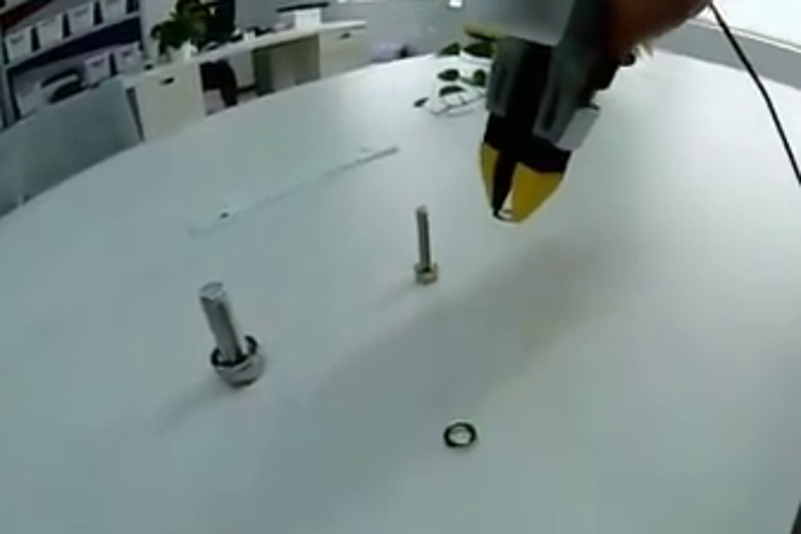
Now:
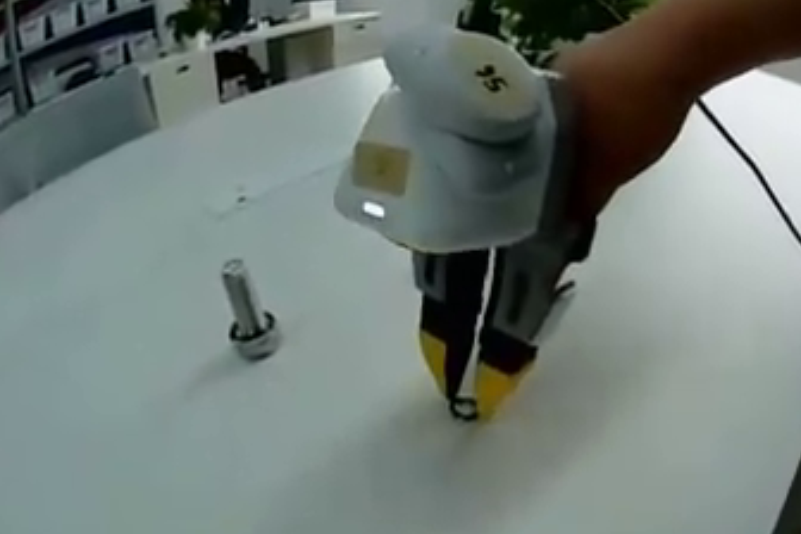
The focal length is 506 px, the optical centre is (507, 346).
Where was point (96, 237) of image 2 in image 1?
[79, 255]
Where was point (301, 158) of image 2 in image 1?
[286, 171]
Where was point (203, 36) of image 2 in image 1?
[189, 48]
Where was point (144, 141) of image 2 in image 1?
[130, 154]
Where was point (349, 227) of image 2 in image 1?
[333, 244]
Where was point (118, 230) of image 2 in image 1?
[101, 247]
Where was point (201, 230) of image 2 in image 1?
[184, 247]
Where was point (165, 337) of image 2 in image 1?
[148, 360]
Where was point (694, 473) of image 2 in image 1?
[700, 494]
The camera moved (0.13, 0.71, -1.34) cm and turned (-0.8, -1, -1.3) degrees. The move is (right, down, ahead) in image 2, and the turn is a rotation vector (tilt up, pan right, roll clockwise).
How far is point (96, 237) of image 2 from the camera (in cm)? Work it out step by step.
Match in image 1: (79, 255)
Lens distortion: too large to triangulate
Estimated depth ≈ 45.5 cm
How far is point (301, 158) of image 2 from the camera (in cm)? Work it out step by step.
Match in image 1: (286, 171)
Lens distortion: too large to triangulate
Estimated depth ≈ 59.7 cm
